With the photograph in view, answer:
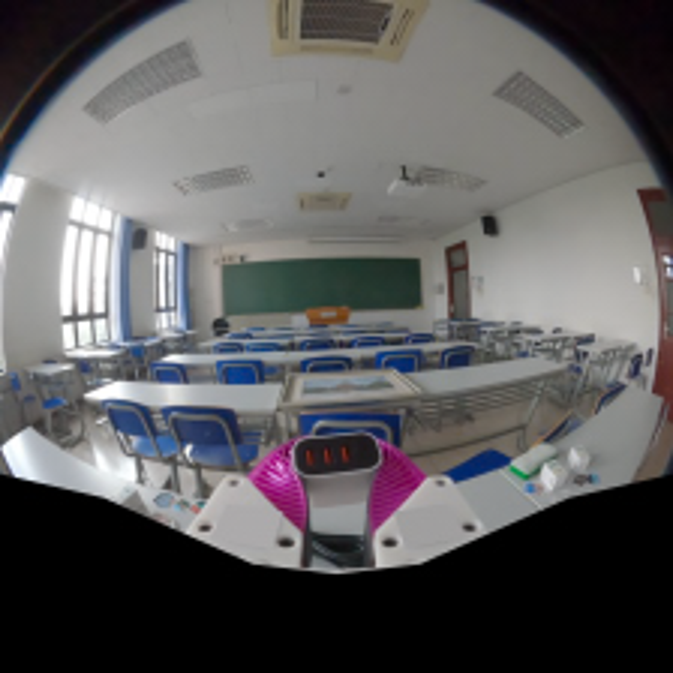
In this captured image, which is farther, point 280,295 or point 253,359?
point 280,295

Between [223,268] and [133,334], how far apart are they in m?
3.25

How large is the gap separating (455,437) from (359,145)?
126.11 inches

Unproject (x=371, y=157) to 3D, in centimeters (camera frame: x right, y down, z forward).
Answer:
(42.5, -221.7, 271.5)

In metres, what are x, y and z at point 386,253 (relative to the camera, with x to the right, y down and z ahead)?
(1.364, -2.266, 6.990)

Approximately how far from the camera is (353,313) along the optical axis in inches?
275.86

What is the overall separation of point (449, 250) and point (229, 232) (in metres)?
5.55

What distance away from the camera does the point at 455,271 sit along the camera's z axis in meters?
6.27

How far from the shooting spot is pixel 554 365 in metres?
1.32

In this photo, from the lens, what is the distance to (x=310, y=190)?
369.7 centimetres

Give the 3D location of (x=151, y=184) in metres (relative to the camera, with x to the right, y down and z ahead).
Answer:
(-2.536, -2.063, 2.422)

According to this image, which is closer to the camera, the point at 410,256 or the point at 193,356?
the point at 193,356

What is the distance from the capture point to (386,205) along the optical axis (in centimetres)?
443.3

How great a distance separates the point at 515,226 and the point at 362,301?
4.36 meters

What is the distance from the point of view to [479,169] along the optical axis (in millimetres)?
2642

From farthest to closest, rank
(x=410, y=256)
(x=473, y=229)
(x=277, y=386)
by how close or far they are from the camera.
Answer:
(x=410, y=256) > (x=473, y=229) > (x=277, y=386)

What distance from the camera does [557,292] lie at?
2972mm

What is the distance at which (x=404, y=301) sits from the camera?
7148 mm

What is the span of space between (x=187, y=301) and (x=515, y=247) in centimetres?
765.5

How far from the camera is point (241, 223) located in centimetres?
497.6

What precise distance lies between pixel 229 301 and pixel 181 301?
1324mm

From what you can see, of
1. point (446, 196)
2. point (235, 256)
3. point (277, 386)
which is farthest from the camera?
point (235, 256)

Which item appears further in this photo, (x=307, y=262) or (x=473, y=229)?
(x=307, y=262)
